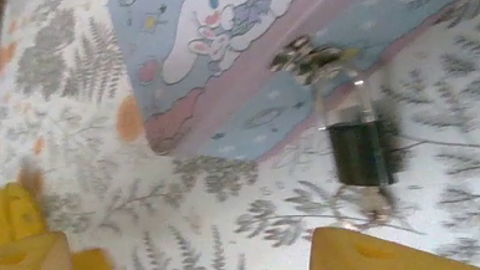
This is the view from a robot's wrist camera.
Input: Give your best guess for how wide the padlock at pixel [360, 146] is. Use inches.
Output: 0.9 inches
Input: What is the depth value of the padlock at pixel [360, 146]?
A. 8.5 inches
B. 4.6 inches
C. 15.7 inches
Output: A
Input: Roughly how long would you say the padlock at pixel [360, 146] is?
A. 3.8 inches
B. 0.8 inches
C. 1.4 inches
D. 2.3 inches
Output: D
